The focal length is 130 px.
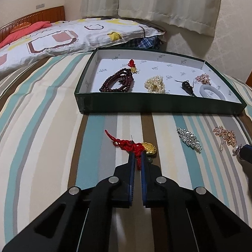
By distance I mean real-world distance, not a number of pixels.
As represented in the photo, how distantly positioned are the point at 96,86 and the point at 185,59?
0.890 ft

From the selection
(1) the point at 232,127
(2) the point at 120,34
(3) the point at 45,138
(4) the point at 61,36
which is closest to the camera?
(3) the point at 45,138

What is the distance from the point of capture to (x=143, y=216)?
9.4 cm

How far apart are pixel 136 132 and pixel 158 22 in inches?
39.98

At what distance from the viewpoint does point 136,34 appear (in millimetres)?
635

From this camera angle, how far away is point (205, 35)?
0.559 m

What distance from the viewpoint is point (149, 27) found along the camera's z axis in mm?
686

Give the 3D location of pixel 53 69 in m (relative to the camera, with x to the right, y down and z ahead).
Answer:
(-0.190, -0.143, 0.264)

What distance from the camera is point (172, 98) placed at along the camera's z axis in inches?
6.30

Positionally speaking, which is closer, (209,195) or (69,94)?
(209,195)

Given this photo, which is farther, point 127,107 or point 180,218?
point 127,107

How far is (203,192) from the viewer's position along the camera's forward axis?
0.190 feet

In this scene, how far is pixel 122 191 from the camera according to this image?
0.229ft

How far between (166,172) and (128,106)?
9.6cm

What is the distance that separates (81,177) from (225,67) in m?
0.960

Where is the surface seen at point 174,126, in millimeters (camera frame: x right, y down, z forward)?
(67, 0, 167)

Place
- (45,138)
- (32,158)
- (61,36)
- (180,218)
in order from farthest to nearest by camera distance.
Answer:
(61,36) → (45,138) → (32,158) → (180,218)

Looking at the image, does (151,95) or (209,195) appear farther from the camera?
(151,95)

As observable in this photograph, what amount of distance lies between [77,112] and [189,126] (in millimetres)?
164

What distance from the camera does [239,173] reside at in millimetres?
116

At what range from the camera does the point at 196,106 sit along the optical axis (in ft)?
0.571

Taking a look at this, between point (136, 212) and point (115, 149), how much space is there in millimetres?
72

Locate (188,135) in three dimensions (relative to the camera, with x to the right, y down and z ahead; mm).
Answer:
(80, 13, 149)
